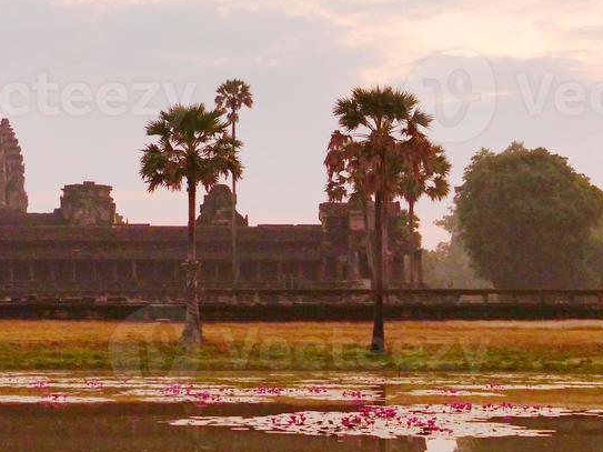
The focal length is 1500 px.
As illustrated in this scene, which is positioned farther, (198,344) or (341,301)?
(341,301)

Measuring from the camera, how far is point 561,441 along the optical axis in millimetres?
25871

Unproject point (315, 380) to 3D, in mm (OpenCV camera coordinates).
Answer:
(356, 4101, 40455)

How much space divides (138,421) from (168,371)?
50.0 feet

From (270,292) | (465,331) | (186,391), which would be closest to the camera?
(186,391)

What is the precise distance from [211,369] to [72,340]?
5.94 m

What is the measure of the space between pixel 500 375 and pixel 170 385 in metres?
10.1

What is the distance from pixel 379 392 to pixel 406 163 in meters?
16.6

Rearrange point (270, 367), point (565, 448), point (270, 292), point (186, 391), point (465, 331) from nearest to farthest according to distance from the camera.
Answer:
point (565, 448) → point (186, 391) → point (270, 367) → point (465, 331) → point (270, 292)

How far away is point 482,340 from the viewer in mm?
50093

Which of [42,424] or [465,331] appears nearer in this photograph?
[42,424]

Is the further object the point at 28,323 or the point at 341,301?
the point at 341,301

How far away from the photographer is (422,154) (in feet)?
168

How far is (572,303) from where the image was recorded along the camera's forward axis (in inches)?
2527

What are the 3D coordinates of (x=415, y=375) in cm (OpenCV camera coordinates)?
(314, 415, 4252)

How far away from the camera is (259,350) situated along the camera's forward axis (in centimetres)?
4845

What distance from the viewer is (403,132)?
51159 millimetres

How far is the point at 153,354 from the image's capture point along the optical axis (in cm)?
4665

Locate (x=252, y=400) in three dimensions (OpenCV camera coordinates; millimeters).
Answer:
(-1103, 3867, 33605)

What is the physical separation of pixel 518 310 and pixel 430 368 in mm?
12931

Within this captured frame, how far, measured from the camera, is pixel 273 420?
28677mm

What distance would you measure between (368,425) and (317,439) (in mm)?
1986

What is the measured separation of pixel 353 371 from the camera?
44.4 metres
